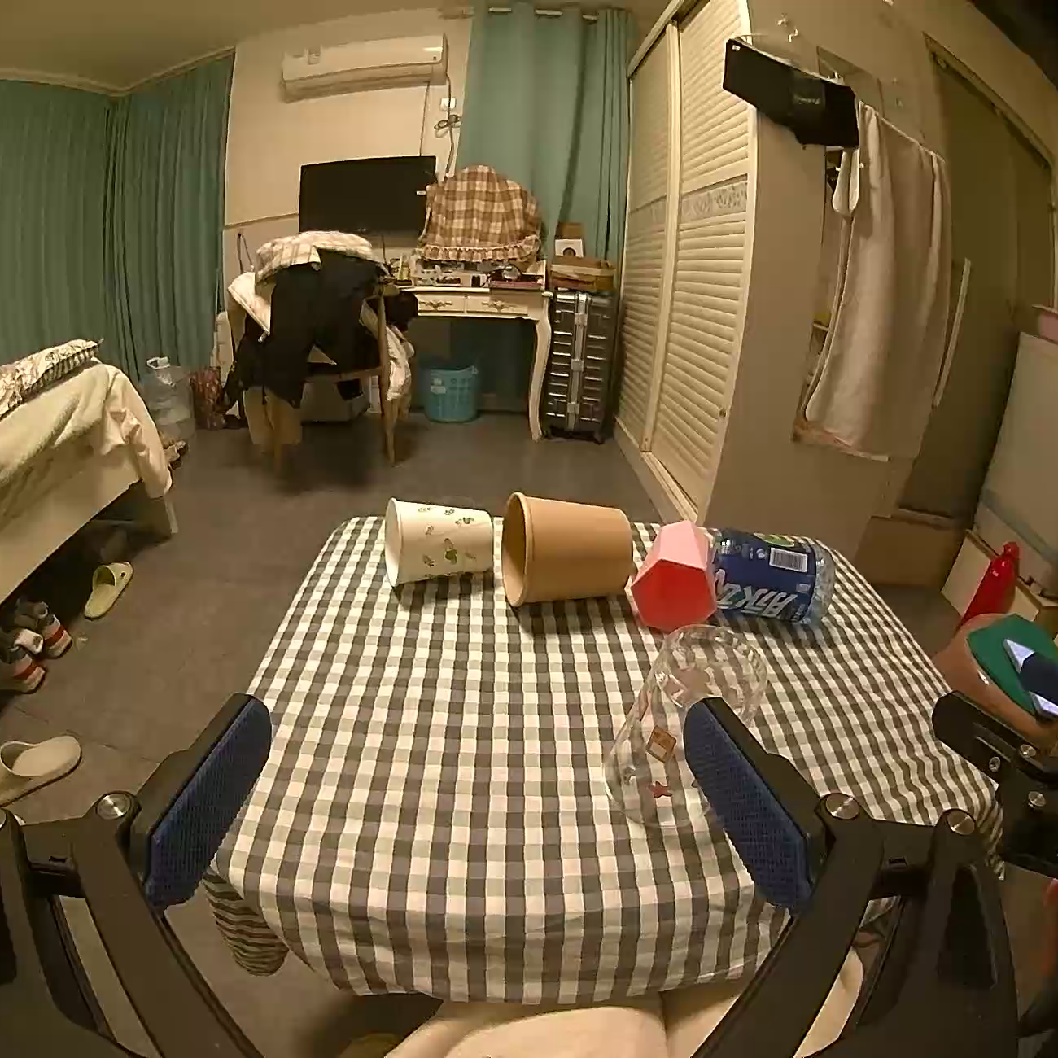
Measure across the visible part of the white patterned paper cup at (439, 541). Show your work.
True span ≈ 5.9 cm
Edges: (438, 577), (442, 505)
Span in pixels = √((442 − 438)² + (577 − 505)²) = 72 px
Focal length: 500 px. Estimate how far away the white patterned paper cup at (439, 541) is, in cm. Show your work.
Depth = focal length × true span ÷ span in pixels = 500 × 5.9 ÷ 72 = 41.0 cm
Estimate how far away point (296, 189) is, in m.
2.110
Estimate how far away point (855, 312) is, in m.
0.893
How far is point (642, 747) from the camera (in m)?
0.230
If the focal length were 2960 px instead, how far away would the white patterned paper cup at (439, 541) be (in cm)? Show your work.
Depth = focal length × true span ÷ span in pixels = 2960 × 5.9 ÷ 72 = 242.6 cm
